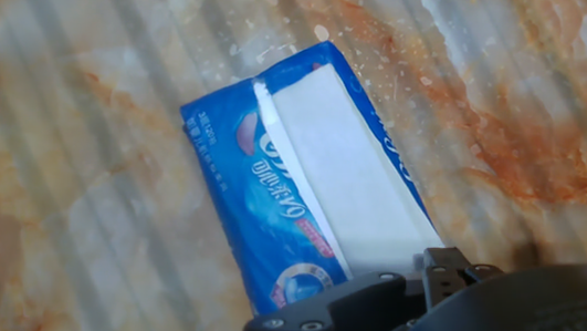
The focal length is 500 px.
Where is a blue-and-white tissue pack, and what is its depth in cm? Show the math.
Location: (322, 213)
Opposite edges: (223, 223), (392, 144)
Apparent size = √((392 − 223)² + (223 − 144)²) = 187 px
Actual size ≈ 9.7 cm
Distance = focal length × actual size ÷ apparent size = 500 × 9.7 ÷ 187 = 25.9 cm
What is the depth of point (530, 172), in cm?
31.6
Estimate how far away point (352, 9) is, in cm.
31.8
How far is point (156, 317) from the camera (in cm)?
29.2
